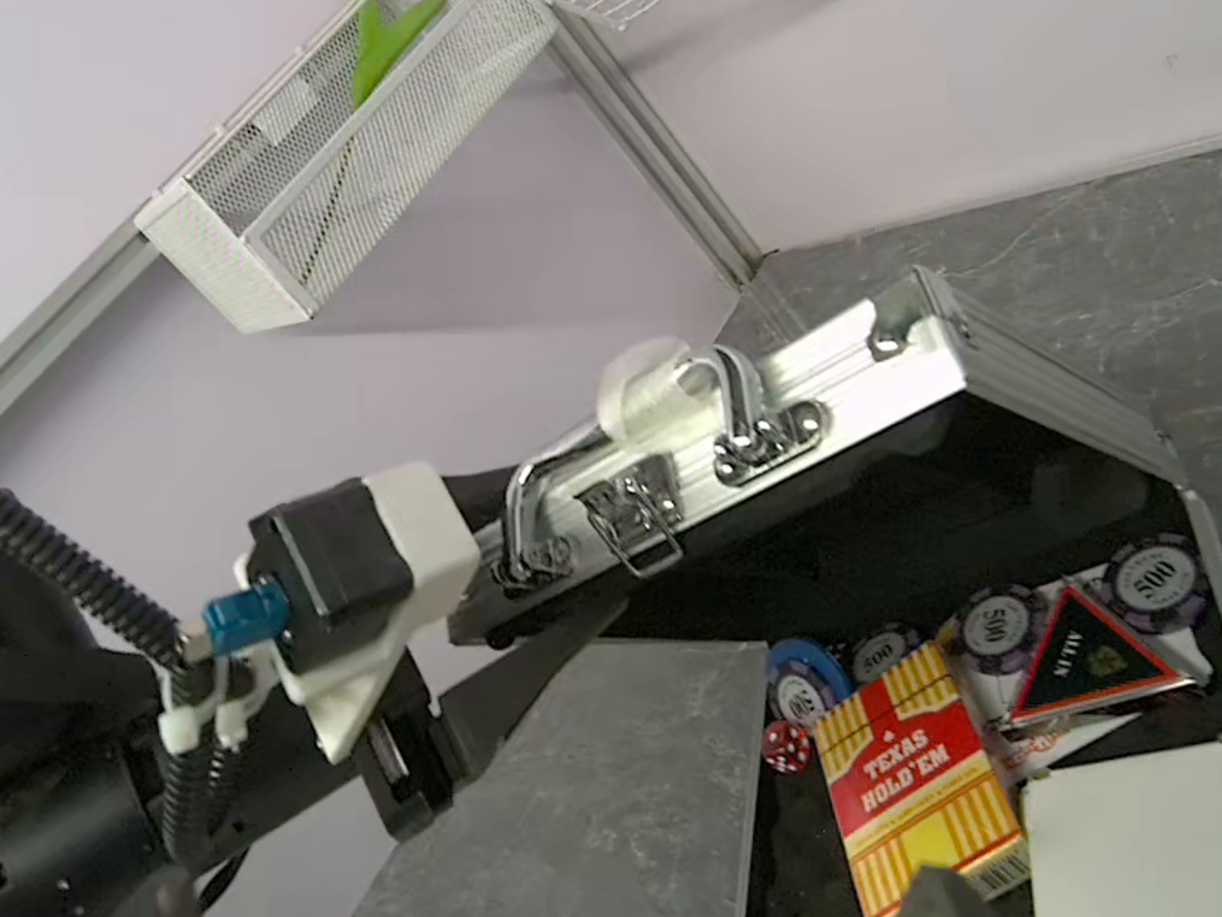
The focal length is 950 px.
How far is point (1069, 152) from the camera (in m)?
0.63
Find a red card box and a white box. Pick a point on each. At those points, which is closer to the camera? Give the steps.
Red card box: pixel (915, 783), depth: about 33.9 cm
White box: pixel (1164, 889), depth: about 26.2 cm
Comparison: 26.2 < 33.9
Answer: white box
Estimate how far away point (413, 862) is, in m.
0.63
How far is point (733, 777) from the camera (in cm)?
48.5
